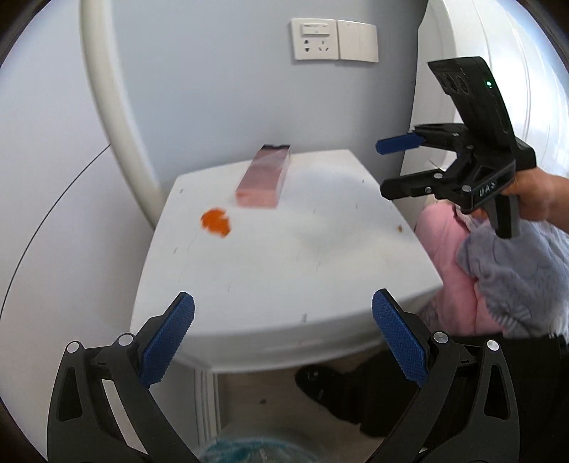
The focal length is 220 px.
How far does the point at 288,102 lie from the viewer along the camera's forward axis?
35.8 centimetres

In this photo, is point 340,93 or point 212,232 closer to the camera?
point 212,232

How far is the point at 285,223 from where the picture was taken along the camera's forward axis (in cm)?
28.7

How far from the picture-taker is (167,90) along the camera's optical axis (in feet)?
0.958

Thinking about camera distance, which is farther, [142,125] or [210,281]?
[142,125]

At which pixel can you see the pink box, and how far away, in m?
(264, 176), 0.320 m

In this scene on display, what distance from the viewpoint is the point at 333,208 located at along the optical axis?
305 mm

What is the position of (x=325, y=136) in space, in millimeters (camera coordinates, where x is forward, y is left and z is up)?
(417, -85, 201)

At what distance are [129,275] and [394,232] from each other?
1.500 ft

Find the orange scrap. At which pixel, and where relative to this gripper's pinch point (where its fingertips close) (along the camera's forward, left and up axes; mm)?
(216, 222), offset (165, 94, 51)

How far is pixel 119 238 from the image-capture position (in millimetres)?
328

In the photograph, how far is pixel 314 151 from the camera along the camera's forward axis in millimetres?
439

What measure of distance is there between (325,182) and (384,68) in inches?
11.20

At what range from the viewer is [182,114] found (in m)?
0.334

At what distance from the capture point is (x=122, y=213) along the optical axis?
1.143 ft

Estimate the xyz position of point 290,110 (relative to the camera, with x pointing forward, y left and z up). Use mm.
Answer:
(370, -11, 233)

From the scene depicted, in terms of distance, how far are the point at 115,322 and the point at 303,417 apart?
1.871 ft

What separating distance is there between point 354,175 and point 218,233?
25.2cm

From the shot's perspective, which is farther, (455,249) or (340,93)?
(340,93)
